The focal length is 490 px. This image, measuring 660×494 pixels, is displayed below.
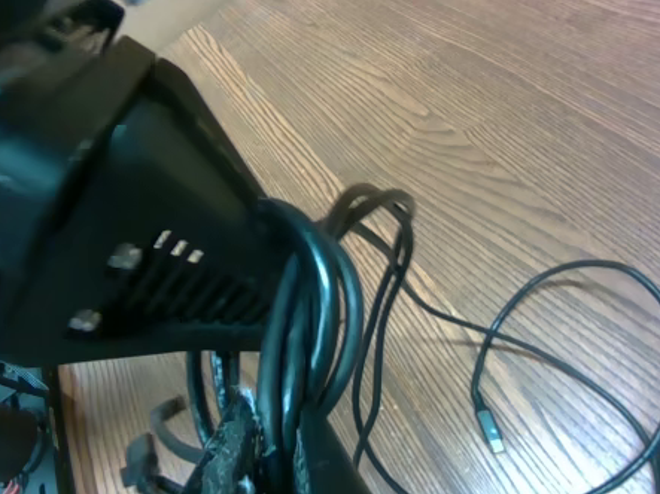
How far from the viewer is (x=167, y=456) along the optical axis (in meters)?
0.406

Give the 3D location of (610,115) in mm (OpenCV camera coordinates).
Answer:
(250, -118, 453)

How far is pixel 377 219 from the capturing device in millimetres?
469

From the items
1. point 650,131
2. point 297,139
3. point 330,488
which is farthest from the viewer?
point 297,139

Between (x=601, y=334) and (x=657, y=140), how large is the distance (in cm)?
18.5

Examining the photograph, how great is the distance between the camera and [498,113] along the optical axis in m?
0.493

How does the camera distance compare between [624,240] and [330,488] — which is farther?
[624,240]

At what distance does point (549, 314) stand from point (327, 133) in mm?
303

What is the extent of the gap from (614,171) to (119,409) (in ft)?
1.602

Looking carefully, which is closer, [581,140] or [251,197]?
[251,197]

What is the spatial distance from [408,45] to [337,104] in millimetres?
115

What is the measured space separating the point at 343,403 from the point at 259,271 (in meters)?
0.303

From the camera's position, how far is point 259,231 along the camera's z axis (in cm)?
10.5

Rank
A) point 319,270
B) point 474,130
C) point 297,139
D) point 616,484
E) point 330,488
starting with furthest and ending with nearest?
1. point 297,139
2. point 474,130
3. point 616,484
4. point 319,270
5. point 330,488

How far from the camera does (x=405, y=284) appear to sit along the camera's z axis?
425mm

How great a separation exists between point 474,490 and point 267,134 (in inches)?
16.87

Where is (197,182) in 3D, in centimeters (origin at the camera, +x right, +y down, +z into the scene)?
(-2.6, -1.3, 9.2)

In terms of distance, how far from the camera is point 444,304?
406 millimetres

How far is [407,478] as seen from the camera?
0.346 meters

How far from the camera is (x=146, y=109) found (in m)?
0.090

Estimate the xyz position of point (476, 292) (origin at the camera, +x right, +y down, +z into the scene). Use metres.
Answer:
(0.117, 0.037, 0.403)

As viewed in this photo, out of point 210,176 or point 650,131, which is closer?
point 210,176

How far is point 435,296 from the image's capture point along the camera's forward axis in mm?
411
